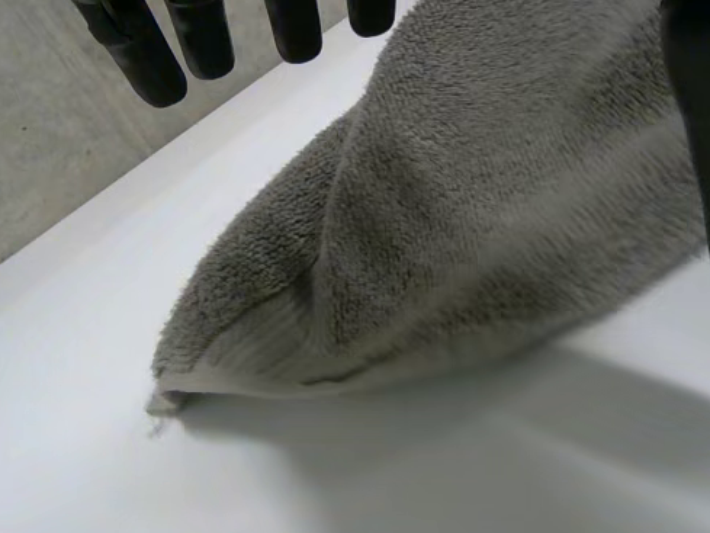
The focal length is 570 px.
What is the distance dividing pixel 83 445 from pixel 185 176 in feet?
0.902

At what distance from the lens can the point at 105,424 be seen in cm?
26.5

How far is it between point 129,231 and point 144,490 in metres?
0.261

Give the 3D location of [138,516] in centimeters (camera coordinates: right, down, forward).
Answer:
(-7.9, 9.1, 21.4)

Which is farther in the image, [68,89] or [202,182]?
[68,89]

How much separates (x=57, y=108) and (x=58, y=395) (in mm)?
361

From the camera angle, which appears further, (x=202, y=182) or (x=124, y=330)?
(x=202, y=182)

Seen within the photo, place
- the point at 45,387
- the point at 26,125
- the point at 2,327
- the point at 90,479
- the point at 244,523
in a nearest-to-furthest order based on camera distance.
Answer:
the point at 244,523, the point at 90,479, the point at 45,387, the point at 2,327, the point at 26,125

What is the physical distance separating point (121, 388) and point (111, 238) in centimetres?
20.3

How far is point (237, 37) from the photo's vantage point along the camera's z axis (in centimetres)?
63.1

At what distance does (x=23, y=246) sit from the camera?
0.567 metres

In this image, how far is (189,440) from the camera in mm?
234

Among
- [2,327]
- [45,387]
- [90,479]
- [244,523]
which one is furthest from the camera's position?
[2,327]

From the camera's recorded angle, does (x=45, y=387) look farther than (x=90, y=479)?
Yes

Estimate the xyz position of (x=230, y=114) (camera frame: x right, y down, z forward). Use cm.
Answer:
(-12.7, -15.6, 58.3)

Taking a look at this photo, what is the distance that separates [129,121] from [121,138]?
0.066 ft

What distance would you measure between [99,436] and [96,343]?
79 millimetres

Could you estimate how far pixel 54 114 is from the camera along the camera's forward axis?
55.5 centimetres

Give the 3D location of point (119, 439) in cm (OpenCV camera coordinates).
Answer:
(-10.1, 7.4, 25.2)

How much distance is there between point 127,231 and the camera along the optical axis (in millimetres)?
446

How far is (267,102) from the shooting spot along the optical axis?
0.547 m

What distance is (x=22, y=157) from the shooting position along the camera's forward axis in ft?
1.804

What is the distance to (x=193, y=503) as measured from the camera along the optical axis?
208 mm
